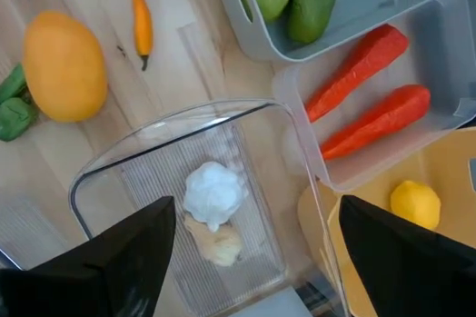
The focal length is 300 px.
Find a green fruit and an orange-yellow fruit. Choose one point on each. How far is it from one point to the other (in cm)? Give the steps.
Green fruit: pixel (316, 18), depth ≈ 25.1 cm
Orange-yellow fruit: pixel (64, 68), depth ≈ 20.2 cm
Offset across the image ≈ 19.6 cm
Depth offset = 25.1 - 20.2 = 4.9 cm
Straight-line distance = sqrt(offset across the image^2 + depth offset^2) = sqrt(19.6^2 + 4.9^2) = 20.2 cm
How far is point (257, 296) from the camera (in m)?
0.344
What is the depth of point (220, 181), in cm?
26.8
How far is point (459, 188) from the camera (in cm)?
34.3
